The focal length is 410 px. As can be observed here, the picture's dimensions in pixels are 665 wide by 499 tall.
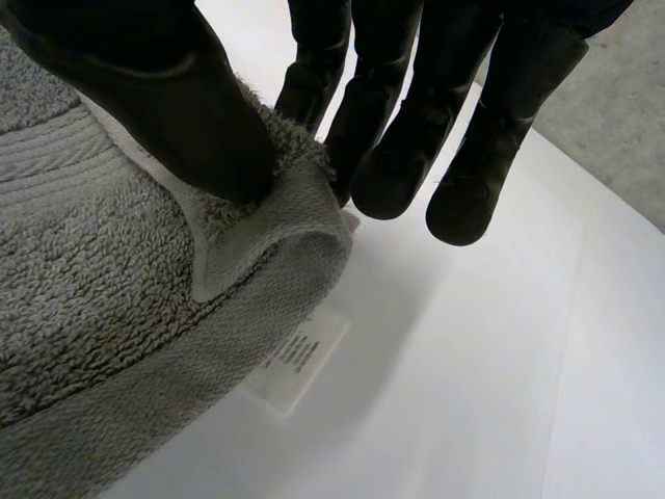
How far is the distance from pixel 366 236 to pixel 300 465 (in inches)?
4.31

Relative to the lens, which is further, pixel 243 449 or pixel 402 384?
pixel 402 384

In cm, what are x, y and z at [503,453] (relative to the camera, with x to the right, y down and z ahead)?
(6.9, 8.2, 16.0)

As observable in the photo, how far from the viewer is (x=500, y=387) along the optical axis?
181mm

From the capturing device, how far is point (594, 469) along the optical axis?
17.9 centimetres

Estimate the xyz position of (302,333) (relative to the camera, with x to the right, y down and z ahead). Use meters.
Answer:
(-0.010, 0.032, 0.151)

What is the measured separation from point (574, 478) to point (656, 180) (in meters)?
0.449

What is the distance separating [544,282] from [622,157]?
1.095ft

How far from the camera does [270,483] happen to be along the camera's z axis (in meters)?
0.115

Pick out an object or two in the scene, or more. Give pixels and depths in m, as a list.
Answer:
- white label (296, 359): 0.143 m

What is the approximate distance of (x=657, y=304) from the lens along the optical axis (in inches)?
13.06

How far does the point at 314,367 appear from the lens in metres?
0.145

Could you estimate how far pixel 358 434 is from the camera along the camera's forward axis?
13.7 centimetres

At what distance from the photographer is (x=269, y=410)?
5.04 inches

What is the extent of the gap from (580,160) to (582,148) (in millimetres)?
15

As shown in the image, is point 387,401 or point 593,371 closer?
point 387,401

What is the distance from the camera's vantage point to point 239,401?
126 mm

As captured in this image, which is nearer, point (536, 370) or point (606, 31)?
point (536, 370)
